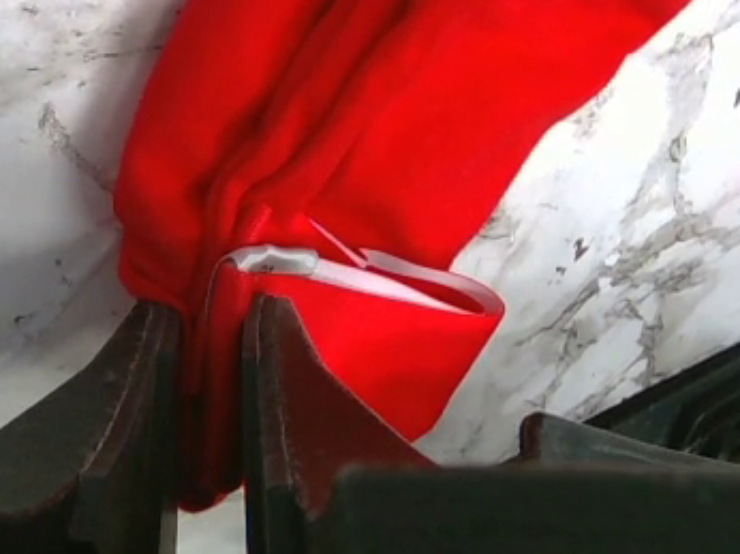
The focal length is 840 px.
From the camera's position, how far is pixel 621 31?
173 mm

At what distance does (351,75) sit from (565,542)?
118mm

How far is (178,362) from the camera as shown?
124 mm

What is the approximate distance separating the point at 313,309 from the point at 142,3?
0.208ft

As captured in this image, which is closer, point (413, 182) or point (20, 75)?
point (20, 75)

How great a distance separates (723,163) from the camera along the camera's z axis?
1.026 ft

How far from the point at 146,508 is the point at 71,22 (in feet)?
0.231

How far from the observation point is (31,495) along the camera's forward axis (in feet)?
0.207

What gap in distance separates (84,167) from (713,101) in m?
0.217

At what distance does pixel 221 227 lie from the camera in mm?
138

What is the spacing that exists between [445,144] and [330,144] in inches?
1.23

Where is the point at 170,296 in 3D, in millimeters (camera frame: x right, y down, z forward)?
(-35, 3, 145)

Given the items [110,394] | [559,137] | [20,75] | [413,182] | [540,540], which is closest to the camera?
[540,540]

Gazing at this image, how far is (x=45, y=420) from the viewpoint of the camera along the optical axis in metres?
0.086

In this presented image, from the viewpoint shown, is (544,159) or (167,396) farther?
(544,159)

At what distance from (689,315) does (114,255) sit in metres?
0.292

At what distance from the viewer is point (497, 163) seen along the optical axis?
18.0 centimetres

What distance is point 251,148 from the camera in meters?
0.138

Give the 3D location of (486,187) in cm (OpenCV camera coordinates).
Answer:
(2.4, -1.9, 18.2)

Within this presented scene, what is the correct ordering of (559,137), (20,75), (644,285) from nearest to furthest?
(20,75) → (559,137) → (644,285)

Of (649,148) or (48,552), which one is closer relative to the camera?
(48,552)

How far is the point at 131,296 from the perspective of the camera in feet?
0.505

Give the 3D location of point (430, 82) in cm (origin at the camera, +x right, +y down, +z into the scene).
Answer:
(1.1, -3.6, 15.4)
